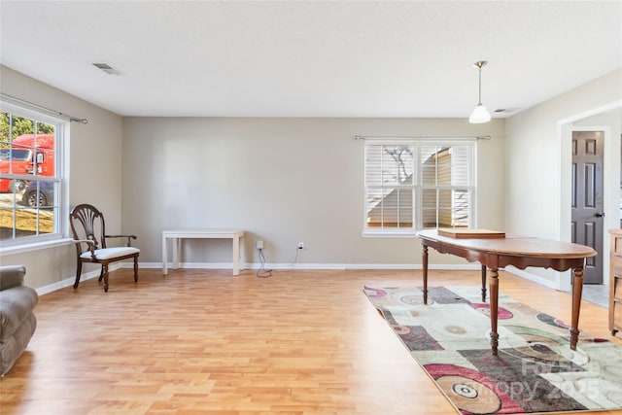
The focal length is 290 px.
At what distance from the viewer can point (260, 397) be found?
1590 mm

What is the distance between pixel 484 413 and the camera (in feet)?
4.78

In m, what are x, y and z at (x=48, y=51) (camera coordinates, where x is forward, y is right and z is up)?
(2.58, -2.32, 1.38)

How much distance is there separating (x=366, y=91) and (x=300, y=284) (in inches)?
100

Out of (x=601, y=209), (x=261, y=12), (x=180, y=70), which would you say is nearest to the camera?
(x=261, y=12)

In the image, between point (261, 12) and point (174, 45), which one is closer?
point (261, 12)

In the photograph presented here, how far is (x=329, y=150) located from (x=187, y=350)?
3415 millimetres

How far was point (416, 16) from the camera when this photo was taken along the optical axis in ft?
6.72

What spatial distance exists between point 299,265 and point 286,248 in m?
0.35

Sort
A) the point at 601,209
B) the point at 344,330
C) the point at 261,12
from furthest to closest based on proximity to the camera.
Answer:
1. the point at 601,209
2. the point at 344,330
3. the point at 261,12

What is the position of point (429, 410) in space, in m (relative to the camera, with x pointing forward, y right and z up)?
(1.49, 0.61, -1.04)

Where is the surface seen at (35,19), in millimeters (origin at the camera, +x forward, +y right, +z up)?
(2123, -2008, 1367)

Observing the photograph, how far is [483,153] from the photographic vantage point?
4.62 m

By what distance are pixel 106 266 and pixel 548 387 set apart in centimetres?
419

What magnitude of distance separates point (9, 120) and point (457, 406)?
4.72 metres

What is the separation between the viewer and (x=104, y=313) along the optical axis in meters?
2.78

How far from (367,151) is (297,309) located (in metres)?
2.84

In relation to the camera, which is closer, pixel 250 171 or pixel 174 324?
pixel 174 324

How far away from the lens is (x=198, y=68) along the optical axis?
2.91 m

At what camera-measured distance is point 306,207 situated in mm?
4652

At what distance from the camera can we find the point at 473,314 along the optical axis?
2750 millimetres

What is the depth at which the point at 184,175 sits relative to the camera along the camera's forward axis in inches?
183

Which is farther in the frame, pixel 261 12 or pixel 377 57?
pixel 377 57
